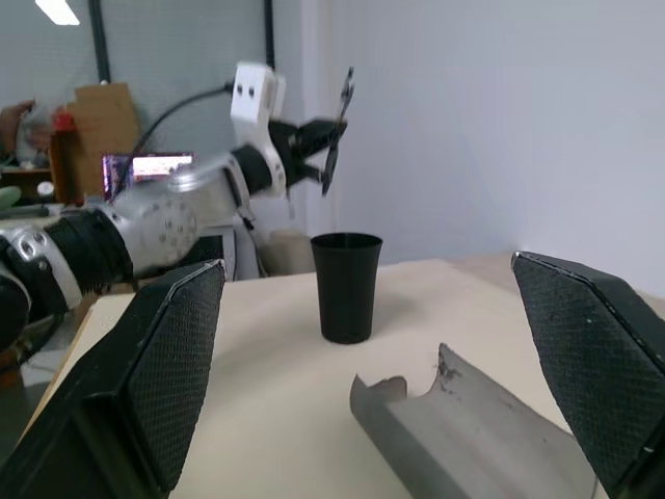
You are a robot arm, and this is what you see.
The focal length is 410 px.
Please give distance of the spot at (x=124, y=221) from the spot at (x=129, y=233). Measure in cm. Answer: 1.0
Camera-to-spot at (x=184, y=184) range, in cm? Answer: 35.0
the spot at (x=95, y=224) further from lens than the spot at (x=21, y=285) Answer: yes
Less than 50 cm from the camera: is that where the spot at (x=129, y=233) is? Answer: yes
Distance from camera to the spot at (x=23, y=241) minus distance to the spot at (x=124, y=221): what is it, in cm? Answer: -4.6
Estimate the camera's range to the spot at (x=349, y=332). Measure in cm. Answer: 49.8
